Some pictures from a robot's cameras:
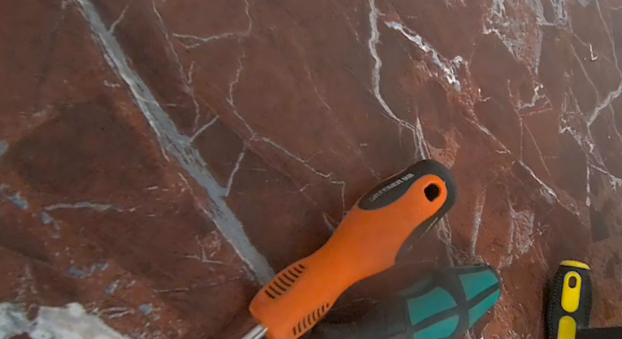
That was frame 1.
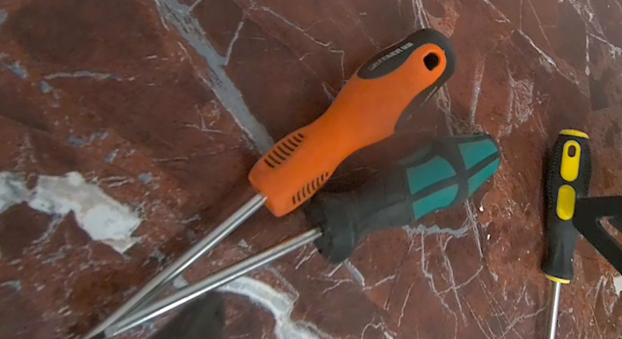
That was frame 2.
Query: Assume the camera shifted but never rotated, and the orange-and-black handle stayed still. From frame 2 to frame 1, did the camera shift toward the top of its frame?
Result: yes
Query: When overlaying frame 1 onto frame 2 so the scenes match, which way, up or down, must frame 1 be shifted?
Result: up
